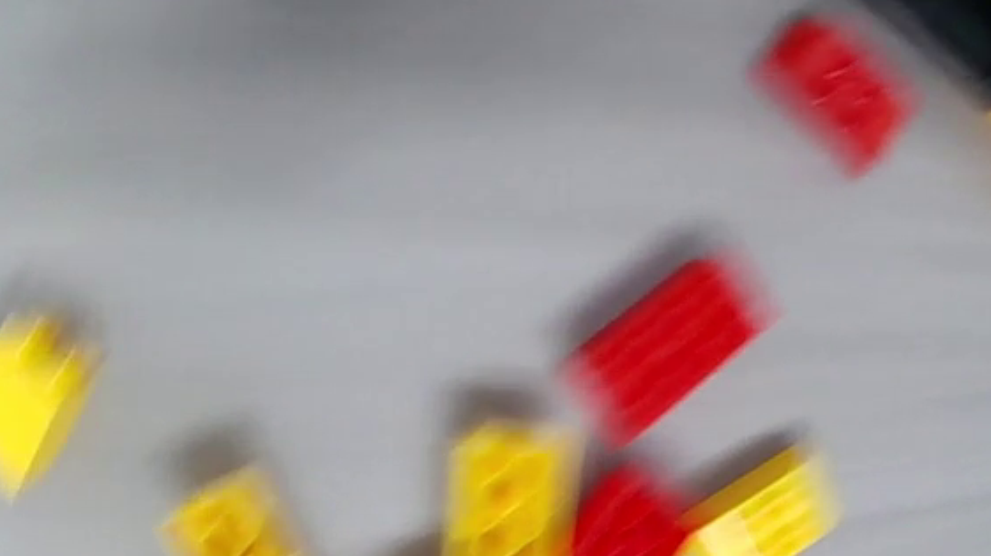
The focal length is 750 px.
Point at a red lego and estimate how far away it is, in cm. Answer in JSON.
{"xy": [666, 343], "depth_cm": 24.1}
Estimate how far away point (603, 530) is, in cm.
23.9
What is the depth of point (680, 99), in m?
0.256
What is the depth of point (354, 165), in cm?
22.2
